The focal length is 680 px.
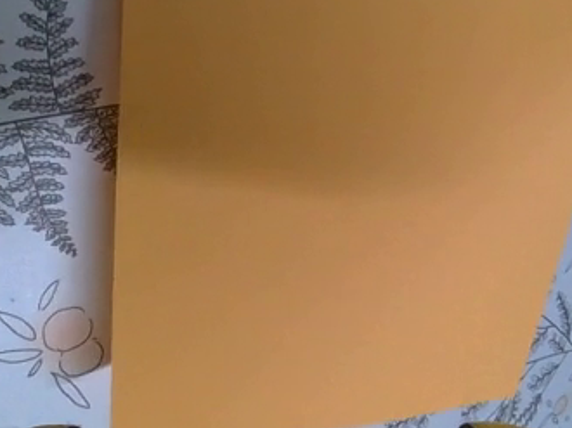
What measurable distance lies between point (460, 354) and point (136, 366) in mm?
82

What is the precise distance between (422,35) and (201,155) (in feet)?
0.156

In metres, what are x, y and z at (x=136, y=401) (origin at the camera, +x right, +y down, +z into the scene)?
(-0.033, 0.041, 0.148)

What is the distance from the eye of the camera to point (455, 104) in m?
0.138

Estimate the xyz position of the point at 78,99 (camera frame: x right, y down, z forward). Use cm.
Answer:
(-3.9, -2.2, 12.6)

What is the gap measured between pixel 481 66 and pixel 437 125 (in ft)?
0.047

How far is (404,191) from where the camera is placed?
145 millimetres

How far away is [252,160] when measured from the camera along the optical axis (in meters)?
0.131

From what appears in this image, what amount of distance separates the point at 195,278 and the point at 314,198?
0.029 m

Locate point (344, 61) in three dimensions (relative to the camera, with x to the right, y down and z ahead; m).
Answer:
(0.011, -0.029, 0.127)

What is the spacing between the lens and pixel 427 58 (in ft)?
0.431

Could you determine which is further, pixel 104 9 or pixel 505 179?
pixel 505 179

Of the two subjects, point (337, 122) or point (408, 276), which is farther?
point (408, 276)

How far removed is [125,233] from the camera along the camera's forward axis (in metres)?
0.130

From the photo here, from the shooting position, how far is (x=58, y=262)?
0.437ft

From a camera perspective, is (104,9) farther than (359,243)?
No

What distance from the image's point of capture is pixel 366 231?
14.5 cm

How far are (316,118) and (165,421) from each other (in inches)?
3.01

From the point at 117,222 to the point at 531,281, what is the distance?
0.334ft

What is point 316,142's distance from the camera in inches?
5.25

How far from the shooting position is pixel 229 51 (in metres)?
0.122
